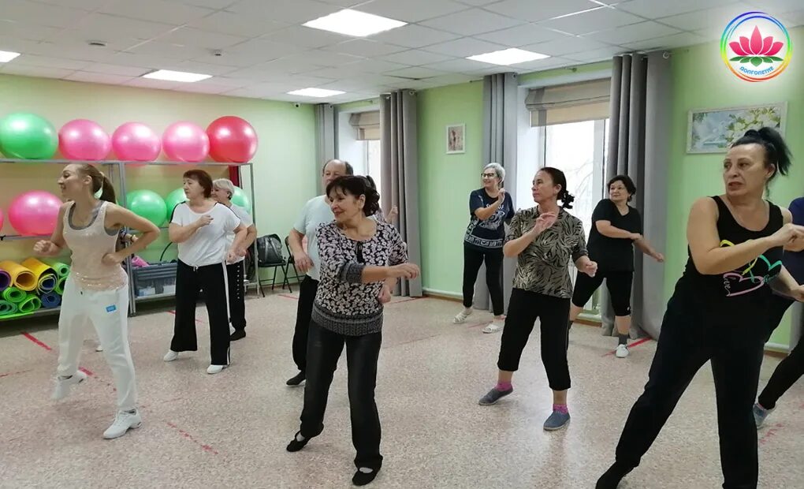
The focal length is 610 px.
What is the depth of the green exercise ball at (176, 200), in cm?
641.8
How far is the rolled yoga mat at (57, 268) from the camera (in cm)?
573.8
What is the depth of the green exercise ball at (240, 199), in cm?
662.1
